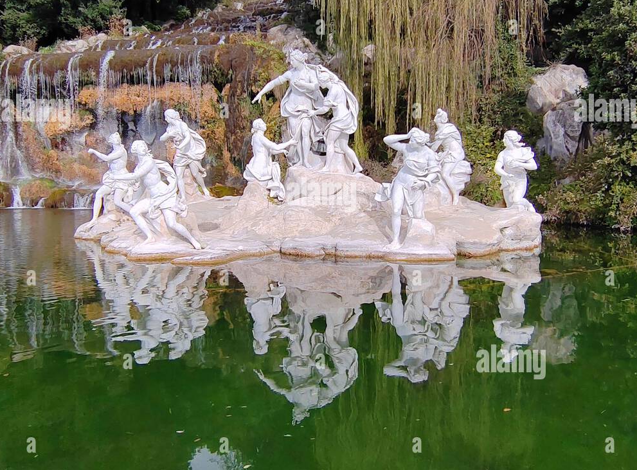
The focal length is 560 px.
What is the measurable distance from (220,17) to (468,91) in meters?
15.8

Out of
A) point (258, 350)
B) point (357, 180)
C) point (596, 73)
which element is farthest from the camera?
point (596, 73)

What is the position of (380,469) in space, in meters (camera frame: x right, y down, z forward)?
(0.32, 1.22, 2.92)

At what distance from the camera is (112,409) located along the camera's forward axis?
349 cm

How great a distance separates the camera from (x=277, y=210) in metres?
9.50

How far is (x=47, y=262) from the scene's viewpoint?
27.1 ft

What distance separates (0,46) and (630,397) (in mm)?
22926

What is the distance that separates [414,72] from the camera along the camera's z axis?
1373cm

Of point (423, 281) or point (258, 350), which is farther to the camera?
point (423, 281)

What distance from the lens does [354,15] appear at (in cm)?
1366

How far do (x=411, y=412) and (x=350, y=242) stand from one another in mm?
4988

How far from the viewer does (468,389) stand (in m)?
3.76

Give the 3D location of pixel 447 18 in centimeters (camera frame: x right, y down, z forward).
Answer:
(315, -530, 1358)

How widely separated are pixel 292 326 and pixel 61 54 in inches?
665

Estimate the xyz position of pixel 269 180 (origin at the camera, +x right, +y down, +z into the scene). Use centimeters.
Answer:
(-93, -103, 1047)

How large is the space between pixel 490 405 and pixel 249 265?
15.6 feet

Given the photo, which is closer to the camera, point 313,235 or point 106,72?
point 313,235

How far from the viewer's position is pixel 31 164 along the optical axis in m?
19.1

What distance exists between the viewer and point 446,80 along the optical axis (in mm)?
13619

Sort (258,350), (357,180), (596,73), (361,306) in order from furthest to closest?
1. (596,73)
2. (357,180)
3. (361,306)
4. (258,350)

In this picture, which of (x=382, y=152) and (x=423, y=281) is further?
(x=382, y=152)

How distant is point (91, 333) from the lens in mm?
4867

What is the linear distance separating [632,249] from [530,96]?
22.1ft
